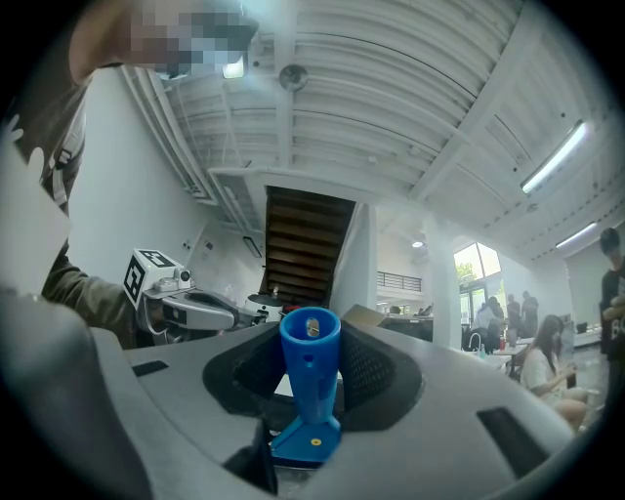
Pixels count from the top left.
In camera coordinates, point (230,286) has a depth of 49.6 in.
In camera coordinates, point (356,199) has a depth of 70.0 in.
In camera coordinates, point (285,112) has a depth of 41.4 in.
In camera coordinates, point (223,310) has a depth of 6.8 in.
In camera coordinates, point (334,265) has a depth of 102.4 in.
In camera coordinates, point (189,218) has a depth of 79.7 in.
